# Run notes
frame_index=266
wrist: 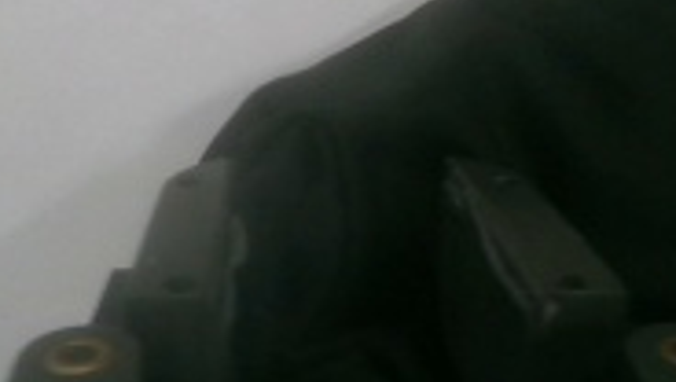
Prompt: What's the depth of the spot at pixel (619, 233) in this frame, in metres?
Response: It's 0.128 metres away.

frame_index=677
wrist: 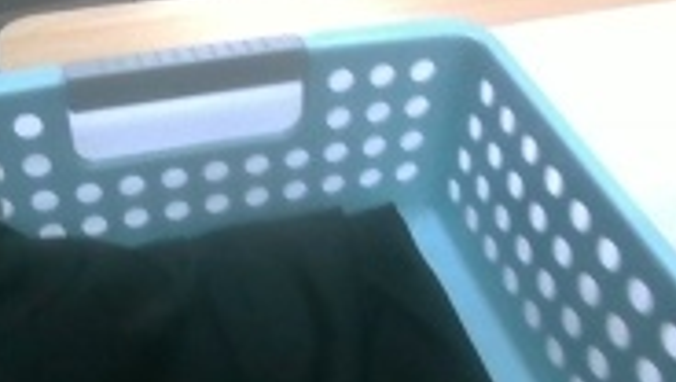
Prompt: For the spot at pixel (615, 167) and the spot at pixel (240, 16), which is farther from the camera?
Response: The spot at pixel (240, 16) is further away.

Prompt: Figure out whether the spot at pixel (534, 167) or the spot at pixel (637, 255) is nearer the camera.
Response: Looks like the spot at pixel (637, 255).

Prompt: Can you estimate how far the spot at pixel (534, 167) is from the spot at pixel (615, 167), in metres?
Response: They're about 0.126 metres apart.

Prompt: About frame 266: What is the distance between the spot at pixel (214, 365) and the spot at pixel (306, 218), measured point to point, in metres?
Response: Straight line: 0.033 metres.

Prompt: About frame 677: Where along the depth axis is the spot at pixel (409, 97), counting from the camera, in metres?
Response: Close to 0.290 metres.

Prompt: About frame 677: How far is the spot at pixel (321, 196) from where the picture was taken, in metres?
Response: Somewhere near 0.307 metres.

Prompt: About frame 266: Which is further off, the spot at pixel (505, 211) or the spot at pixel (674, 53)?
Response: Farther: the spot at pixel (674, 53)

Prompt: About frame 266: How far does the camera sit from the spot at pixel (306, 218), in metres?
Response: Somewhere near 0.102 metres.

